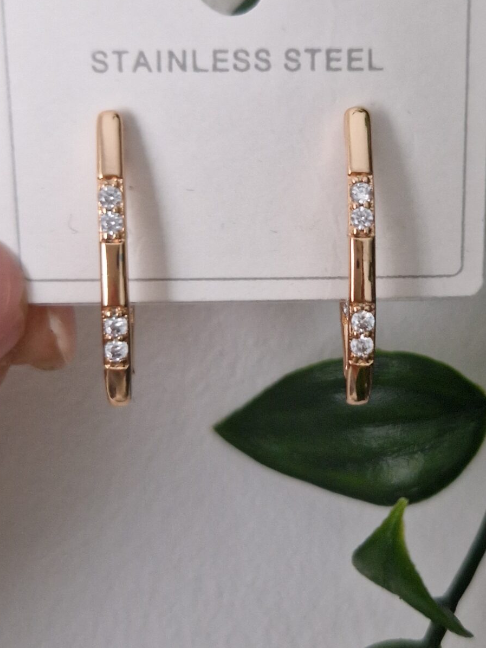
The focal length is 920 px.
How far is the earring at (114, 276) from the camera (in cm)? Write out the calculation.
Edges: (108, 111), (121, 405)
True span ≈ 3.3 cm
Span in pixels = √((121 − 108)² + (405 − 111)²) = 294 px
Depth = focal length × true span / span in pixels = 920 × 3.3 / 294 = 10.3 cm
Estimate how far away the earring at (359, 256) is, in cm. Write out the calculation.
Edges: (357, 107), (357, 404)
True span ≈ 3.4 cm
Span in pixels = 404 − 107 = 297 px
Depth = focal length × true span / span in pixels = 920 × 3.4 / 297 = 10.5 cm
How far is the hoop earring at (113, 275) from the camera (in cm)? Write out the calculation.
Edges: (104, 110), (121, 405)
True span ≈ 3.3 cm
Span in pixels = √((121 − 104)² + (405 − 110)²) = 295 px
Depth = focal length × true span / span in pixels = 920 × 3.3 / 295 = 10.3 cm
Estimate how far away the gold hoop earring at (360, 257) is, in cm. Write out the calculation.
Edges: (359, 107), (357, 403)
True span ≈ 3.3 cm
Span in pixels = √((359 − 357)² + (403 − 107)²) = 296 px
Depth = focal length × true span / span in pixels = 920 × 3.3 / 296 = 10.3 cm
